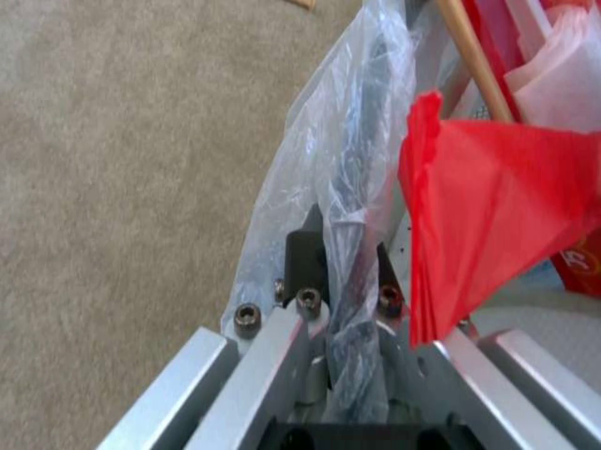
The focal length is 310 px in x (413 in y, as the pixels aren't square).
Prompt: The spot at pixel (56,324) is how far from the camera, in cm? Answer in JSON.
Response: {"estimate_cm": 36.4}

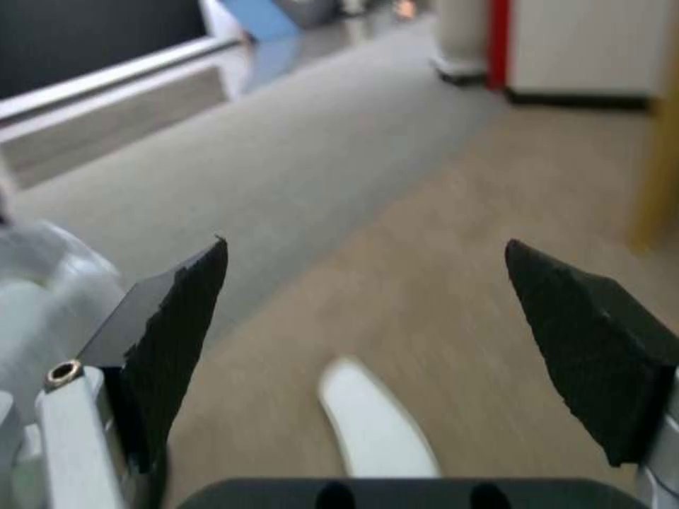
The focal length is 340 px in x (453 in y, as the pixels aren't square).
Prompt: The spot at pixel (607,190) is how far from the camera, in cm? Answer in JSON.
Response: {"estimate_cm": 80.4}

